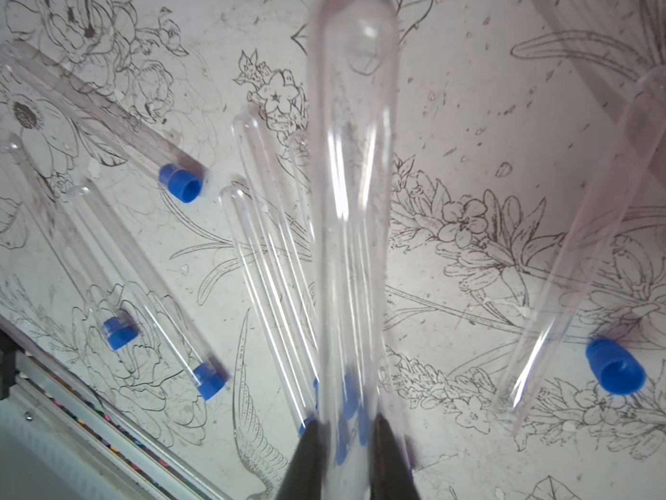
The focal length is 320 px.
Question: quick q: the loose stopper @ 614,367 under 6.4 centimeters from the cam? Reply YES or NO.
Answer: NO

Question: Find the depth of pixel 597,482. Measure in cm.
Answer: 15.2 centimeters

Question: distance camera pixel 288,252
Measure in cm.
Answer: 18.3 centimeters

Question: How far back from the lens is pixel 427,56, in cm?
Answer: 13.7 centimeters

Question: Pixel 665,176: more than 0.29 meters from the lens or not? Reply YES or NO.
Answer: NO

